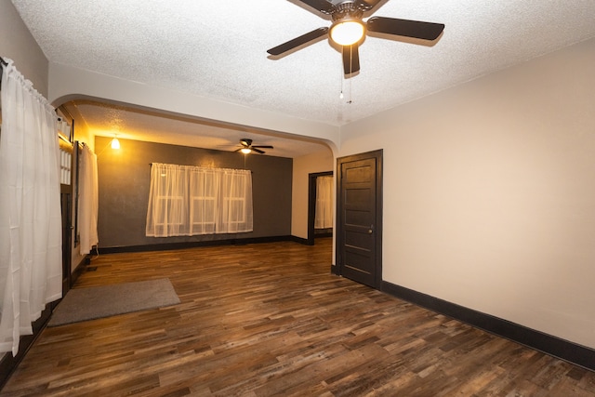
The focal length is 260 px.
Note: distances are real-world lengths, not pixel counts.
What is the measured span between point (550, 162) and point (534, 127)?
364mm

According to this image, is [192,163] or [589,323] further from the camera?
[192,163]

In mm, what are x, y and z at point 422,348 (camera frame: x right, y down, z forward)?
(1175, 1407, 2432)

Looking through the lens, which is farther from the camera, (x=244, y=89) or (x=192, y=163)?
(x=192, y=163)

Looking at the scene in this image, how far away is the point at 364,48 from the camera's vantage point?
92.7 inches

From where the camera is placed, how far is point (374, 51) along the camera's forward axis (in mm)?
2396

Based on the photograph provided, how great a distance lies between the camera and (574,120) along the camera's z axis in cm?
224

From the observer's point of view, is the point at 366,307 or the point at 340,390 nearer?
the point at 340,390

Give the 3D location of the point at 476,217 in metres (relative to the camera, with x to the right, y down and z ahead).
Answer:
(2.01, 0.21, 2.91)

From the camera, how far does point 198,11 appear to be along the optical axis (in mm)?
1919

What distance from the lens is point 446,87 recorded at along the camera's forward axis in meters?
3.17

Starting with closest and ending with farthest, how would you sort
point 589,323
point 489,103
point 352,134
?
point 589,323 → point 489,103 → point 352,134

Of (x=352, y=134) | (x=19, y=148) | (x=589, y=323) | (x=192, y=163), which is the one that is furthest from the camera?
(x=192, y=163)

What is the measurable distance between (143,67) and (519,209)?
413cm

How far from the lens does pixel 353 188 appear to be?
175 inches

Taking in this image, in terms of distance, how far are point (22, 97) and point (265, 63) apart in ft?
6.31

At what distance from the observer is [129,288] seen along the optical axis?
12.7 ft

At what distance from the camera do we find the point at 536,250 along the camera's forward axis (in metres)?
2.45

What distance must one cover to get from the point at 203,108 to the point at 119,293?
9.38ft

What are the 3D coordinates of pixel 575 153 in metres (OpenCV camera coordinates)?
(2.40, -0.39, 2.23)

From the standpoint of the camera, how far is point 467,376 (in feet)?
6.75

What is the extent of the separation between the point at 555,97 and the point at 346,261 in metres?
3.37

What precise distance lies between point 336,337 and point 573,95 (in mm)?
3068
